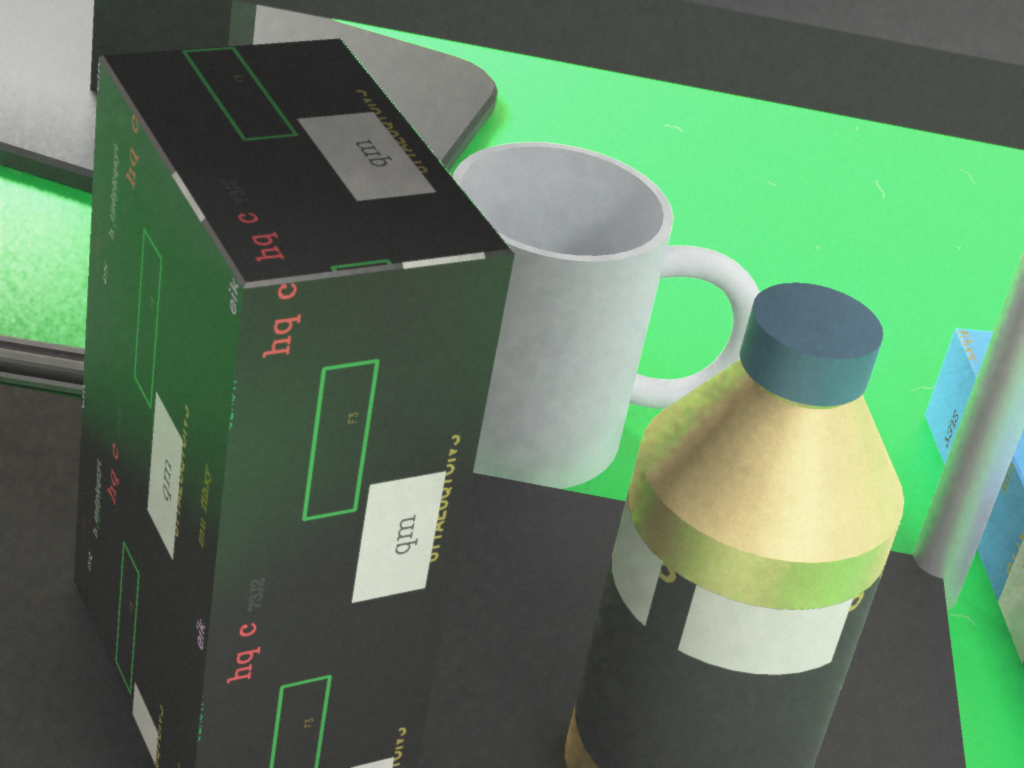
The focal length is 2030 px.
> Measure the mug at (580, 306) to the bottle at (745, 552), straight line. A rough figure will do.
0.16 m
> Now find how far the surface at (198, 390) is from the box at (276, 404). A rough figure will do.
0.02 m
> Am I right that the mug at (580, 306) is closer to the camera than the box at (276, 404), or not?
nope
> How far into the scene is the bottle at (745, 552), counting from the camera? A rough figure will do.
0.46 m
> Less than 0.2 m between the lens and the surface at (264, 253)?
nope
